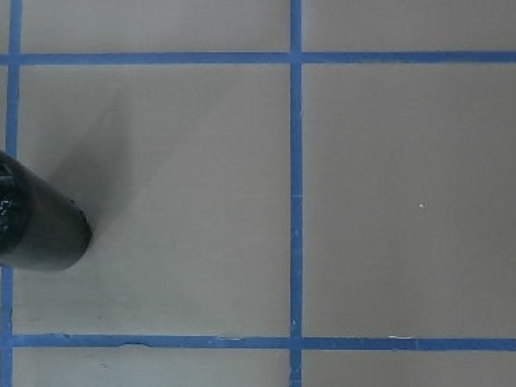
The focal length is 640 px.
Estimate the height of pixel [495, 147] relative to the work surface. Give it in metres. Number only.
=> 0.000
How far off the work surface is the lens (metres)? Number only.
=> 0.526
